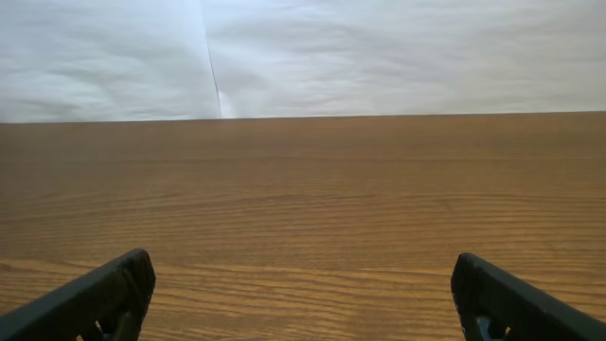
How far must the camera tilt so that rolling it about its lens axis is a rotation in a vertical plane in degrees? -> 32
